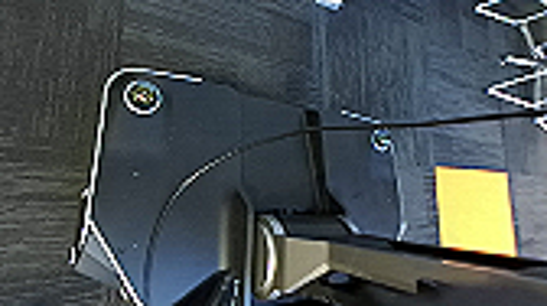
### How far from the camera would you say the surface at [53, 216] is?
60.7 cm

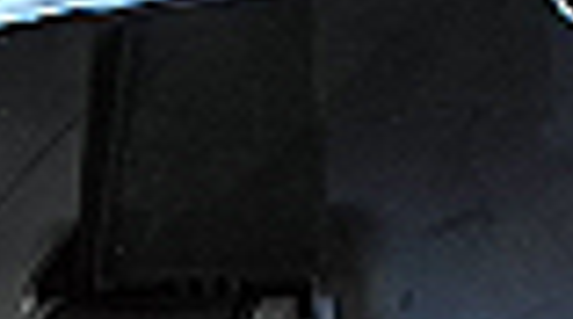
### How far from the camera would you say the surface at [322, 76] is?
44.9 cm

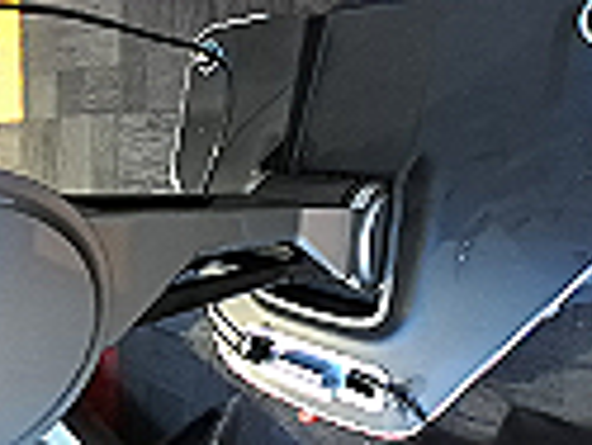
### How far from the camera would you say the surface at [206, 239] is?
28.6 cm

